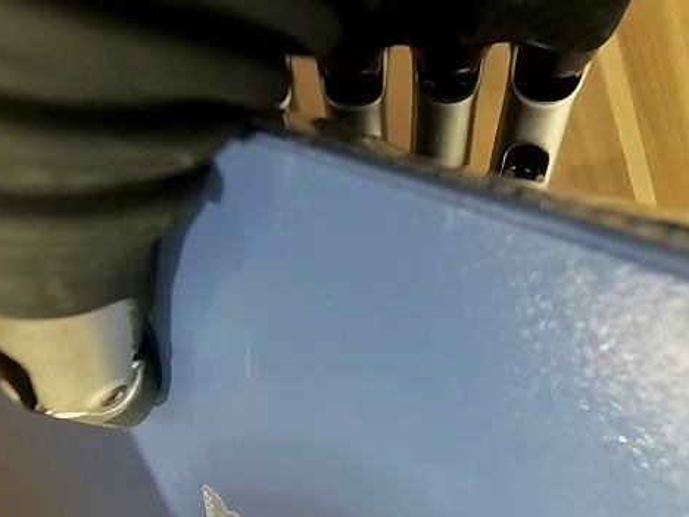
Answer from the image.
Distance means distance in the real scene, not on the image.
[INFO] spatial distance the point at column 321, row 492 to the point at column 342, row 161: 0.06m
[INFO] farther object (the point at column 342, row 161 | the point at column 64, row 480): the point at column 64, row 480
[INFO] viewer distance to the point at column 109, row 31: 0.05m
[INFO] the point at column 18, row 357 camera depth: 0.08m
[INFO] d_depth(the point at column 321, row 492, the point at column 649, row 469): 0.03m
